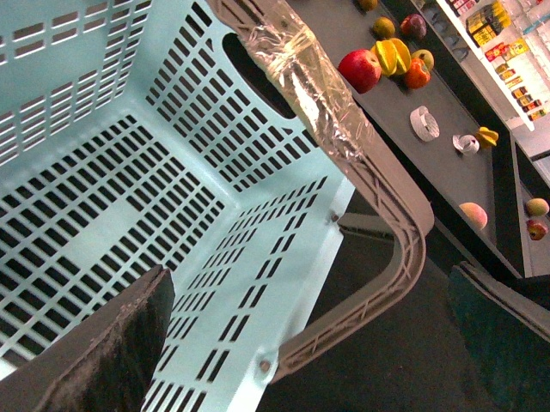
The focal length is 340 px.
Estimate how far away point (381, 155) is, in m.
0.162
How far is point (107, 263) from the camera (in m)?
0.357
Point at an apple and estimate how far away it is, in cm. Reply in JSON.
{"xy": [359, 68], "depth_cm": 78.5}
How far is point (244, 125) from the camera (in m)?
0.405
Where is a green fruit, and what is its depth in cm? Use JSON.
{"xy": [384, 29], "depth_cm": 102.1}
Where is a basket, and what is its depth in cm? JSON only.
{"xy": [146, 156], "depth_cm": 42.5}
